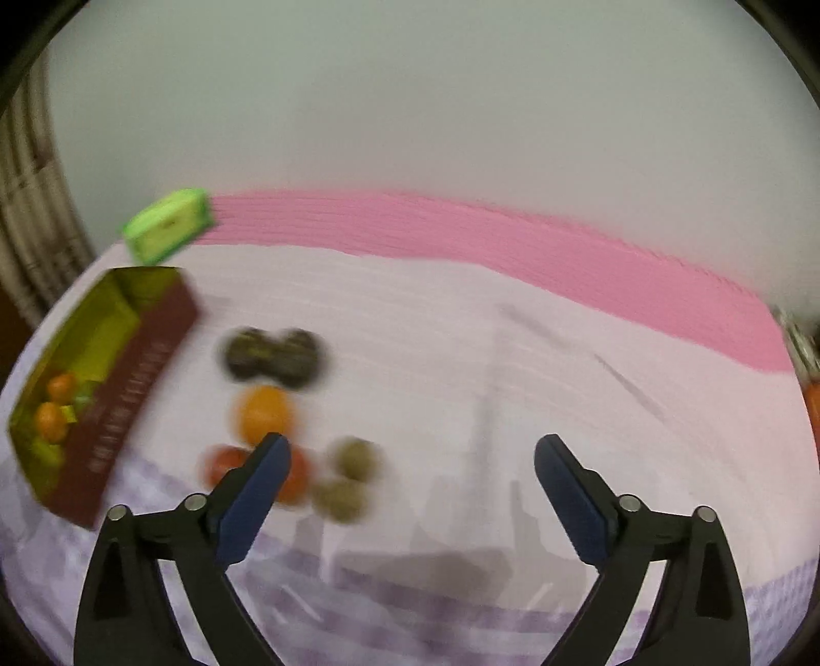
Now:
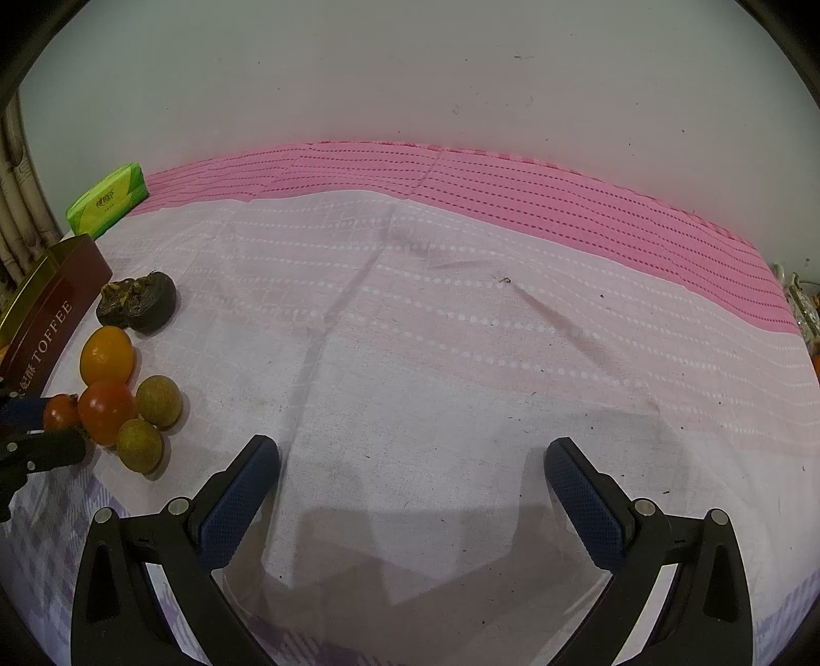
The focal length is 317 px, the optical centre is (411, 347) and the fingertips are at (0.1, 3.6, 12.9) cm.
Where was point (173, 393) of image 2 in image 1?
[379, 453]
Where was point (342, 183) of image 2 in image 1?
[447, 250]
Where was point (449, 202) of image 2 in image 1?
[538, 279]
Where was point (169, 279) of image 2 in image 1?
[322, 340]
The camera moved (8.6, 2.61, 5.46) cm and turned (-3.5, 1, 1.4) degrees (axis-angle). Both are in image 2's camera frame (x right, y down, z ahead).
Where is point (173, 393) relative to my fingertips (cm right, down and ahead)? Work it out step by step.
In image 1: (379, 453)
Lens distortion: too large to triangulate
Depth: about 10.9 cm
Right of the camera: about -10.5 cm
Down from the camera: about 2.0 cm
From the fingertips = (right, down, depth) - fingertips = (-10.5, 2.0, 10.9) - (0.1, 3.6, 12.9) = (-10.6, -1.6, -2.0) cm
Between the fingers? no
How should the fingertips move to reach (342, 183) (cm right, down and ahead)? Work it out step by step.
In image 1: (447, 250)
Lens distortion: too large to triangulate
Depth: about 24.0 cm
Right of the camera: about -5.9 cm
Down from the camera: about -14.1 cm
From the fingertips = (right, down, depth) - fingertips = (-5.9, -14.1, 24.0) - (0.1, 3.6, 12.9) = (-6.0, -17.7, 11.1) cm
Between the fingers? no
